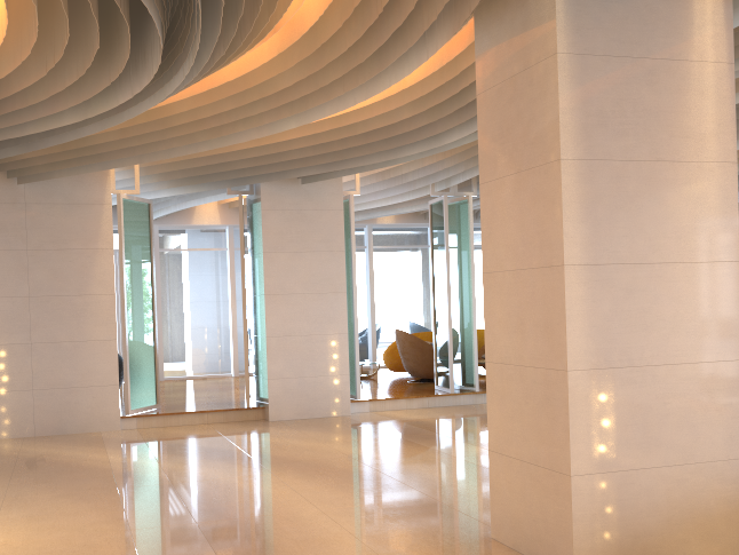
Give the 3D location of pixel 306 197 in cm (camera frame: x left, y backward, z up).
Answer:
(94, -1536, 119)

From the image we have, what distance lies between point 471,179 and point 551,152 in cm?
1067

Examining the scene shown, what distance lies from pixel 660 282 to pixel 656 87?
1.19m

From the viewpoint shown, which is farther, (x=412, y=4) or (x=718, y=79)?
(x=412, y=4)

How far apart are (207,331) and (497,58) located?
54.2 ft

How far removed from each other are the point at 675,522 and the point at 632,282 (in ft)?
4.96

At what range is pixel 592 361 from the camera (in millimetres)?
5959

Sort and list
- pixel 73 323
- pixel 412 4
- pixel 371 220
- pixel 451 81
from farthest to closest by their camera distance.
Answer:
pixel 371 220 > pixel 73 323 > pixel 451 81 > pixel 412 4

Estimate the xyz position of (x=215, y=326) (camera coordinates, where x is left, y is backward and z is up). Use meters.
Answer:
(3.36, -22.57, -1.09)

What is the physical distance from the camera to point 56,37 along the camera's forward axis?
28.1ft

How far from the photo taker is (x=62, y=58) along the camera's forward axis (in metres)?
9.23

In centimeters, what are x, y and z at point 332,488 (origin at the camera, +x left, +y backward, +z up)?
(34, -935, -194)

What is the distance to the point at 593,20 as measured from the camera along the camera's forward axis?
6.04 metres

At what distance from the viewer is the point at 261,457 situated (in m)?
11.5

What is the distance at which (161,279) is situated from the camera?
22.3 metres

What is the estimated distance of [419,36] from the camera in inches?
289

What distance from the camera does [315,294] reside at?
15.3 metres

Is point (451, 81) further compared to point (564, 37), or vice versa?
point (451, 81)

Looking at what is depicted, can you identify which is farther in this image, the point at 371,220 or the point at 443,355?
the point at 371,220

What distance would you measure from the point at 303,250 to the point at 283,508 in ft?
23.7

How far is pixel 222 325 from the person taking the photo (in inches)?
891

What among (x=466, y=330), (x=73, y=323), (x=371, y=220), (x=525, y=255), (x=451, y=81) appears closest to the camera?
(x=525, y=255)

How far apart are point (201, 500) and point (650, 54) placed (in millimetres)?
5444
